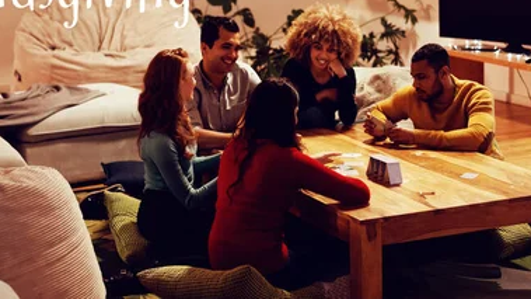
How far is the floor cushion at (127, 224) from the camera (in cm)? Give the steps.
Opposite edges: (120, 192), (133, 266)
Real size ≈ 30.9 cm
Apparent size = √((133 − 120)² + (266 − 192)²) = 75 px
Focal length ≈ 1150 px
Depth = focal length × real size / apparent size = 1150 × 30.9 / 75 = 473.8 cm
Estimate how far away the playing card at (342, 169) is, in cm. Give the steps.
Opposite edges: (329, 166), (359, 174)
Real size ≈ 11.4 cm
Apparent size = √((359 − 329)² + (174 − 166)²) = 31 px
Depth = focal length × real size / apparent size = 1150 × 11.4 / 31 = 422.9 cm
